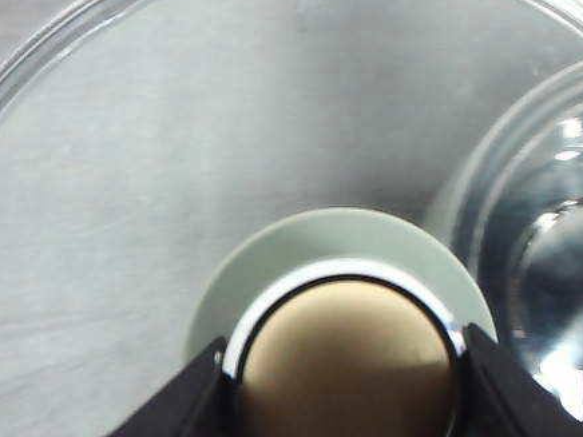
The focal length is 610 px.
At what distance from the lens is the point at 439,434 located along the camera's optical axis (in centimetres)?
10.2

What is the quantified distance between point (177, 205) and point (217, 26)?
141 millimetres

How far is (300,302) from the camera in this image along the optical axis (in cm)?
10.7

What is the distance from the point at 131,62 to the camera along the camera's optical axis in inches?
18.35

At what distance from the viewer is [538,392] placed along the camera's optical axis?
0.094 meters

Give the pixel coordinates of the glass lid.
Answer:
(179, 149)

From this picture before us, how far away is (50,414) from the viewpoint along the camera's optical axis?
1.366 feet

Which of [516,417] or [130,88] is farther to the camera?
[130,88]

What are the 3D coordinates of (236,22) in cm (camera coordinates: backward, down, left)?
(-46.3, -14.9, 4.2)

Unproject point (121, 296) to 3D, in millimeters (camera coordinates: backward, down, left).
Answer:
(-429, 52, 114)

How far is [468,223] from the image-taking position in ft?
0.924

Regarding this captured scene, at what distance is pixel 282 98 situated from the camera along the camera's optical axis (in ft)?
1.463

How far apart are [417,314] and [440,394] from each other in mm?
14

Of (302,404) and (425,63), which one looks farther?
(425,63)

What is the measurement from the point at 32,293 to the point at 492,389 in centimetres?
39.9

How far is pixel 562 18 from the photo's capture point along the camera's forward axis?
6.67 inches

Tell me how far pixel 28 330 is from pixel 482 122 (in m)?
0.342

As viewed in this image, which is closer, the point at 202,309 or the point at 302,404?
the point at 302,404
